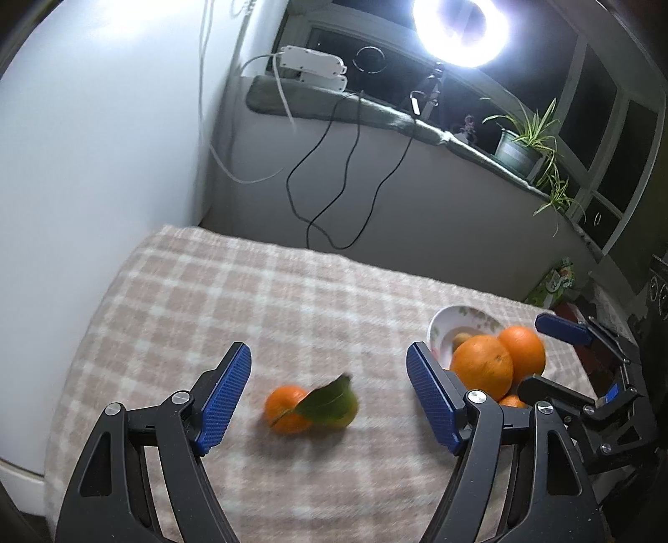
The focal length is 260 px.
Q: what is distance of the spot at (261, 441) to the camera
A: 156 millimetres
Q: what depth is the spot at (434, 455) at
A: 175 millimetres
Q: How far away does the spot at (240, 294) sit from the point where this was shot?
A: 248 millimetres
